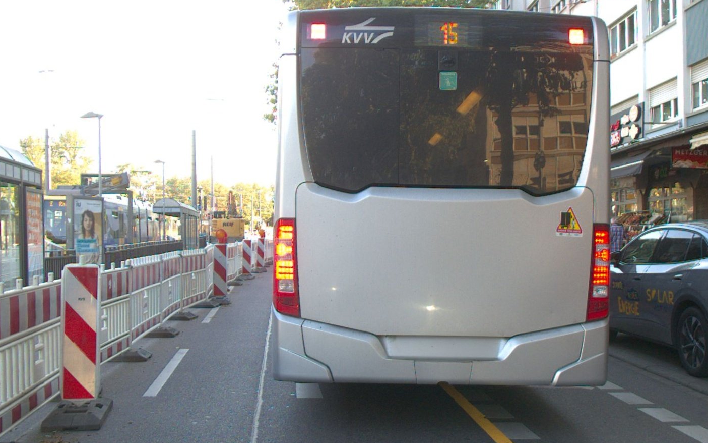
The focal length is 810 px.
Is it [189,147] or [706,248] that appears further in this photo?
[189,147]

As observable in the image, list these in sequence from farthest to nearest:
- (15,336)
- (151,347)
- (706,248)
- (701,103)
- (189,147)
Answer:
(189,147), (701,103), (151,347), (706,248), (15,336)

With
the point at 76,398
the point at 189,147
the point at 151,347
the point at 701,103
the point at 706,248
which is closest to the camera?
the point at 76,398

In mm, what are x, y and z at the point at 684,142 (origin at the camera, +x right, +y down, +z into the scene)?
(7568, -1738, 18561)

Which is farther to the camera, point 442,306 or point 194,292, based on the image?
point 194,292

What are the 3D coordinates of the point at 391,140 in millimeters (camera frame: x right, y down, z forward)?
(275, -562, 5908)

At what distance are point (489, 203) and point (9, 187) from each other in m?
10.8

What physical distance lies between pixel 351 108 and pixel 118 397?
10.8 feet

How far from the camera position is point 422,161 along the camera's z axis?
587cm

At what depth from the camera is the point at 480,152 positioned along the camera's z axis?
19.1 ft

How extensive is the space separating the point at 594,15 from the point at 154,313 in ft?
24.0

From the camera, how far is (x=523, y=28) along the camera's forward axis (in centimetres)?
584

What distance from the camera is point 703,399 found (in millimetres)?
7572

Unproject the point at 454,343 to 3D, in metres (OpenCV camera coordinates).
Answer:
(0.72, 0.83, 5.80)

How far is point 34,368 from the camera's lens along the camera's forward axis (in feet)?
20.1

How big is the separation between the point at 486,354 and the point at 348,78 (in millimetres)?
2127

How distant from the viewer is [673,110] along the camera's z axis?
24.4 metres

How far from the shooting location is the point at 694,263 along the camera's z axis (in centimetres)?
888

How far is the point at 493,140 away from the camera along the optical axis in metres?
5.84

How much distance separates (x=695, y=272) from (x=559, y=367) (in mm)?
3648

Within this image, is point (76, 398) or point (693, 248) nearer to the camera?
point (76, 398)

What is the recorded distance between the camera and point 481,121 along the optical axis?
5.90 meters

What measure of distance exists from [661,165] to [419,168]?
20.7 m
